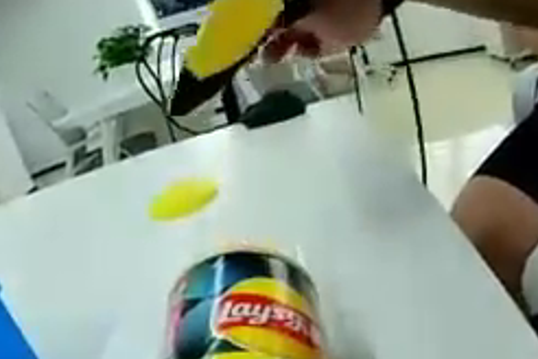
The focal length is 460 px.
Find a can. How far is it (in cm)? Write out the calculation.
Position in the image: (243, 309)
Opposite edges: (169, 315), (318, 315)
Span in the image = 318 − 169 = 149 px
Actual span ≈ 5.4 cm
Distance = focal length × actual span / span in the image = 460 × 5.4 / 149 = 16.7 cm
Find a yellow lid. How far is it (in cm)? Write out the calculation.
Position in the image: (184, 195)
Opposite edges: (152, 207), (217, 188)
Span in the image = √((217 − 152)² + (207 − 188)²) = 68 px
Actual span ≈ 7.1 cm
Distance = focal length × actual span / span in the image = 460 × 7.1 / 68 = 48.0 cm
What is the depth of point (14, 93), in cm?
448.3
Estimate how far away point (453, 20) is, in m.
3.894
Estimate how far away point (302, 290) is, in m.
0.177
